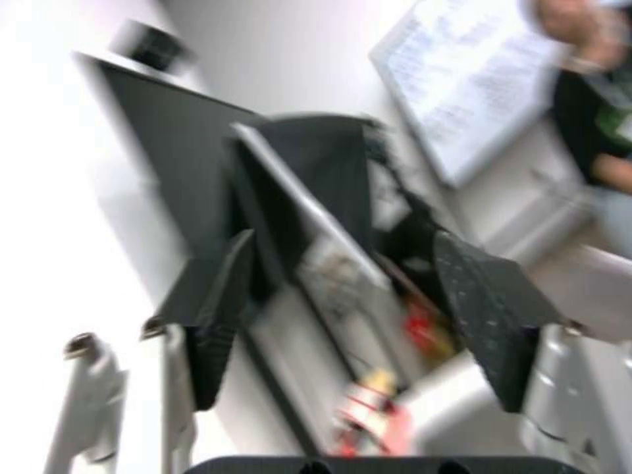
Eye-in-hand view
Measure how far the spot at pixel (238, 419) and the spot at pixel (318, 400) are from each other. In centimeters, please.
40.8
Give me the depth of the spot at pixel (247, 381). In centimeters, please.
102.9
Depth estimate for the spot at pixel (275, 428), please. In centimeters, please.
102.9
